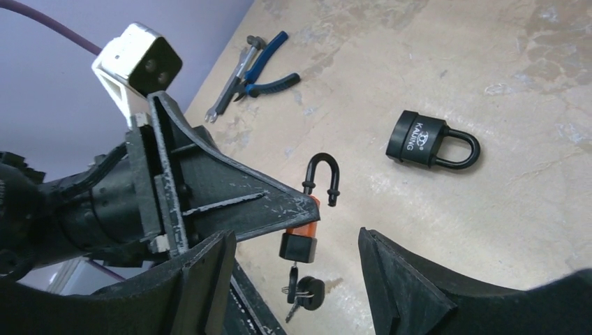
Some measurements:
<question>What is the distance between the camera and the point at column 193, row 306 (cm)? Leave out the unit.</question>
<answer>9</answer>
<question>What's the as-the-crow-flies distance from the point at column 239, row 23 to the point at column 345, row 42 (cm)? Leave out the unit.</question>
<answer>33</answer>
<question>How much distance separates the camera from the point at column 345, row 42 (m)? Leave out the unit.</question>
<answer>0.46</answer>
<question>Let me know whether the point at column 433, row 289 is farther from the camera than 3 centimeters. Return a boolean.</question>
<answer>true</answer>
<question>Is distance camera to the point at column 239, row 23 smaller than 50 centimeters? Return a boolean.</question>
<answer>false</answer>
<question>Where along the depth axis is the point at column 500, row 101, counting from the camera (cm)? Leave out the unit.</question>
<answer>31</answer>
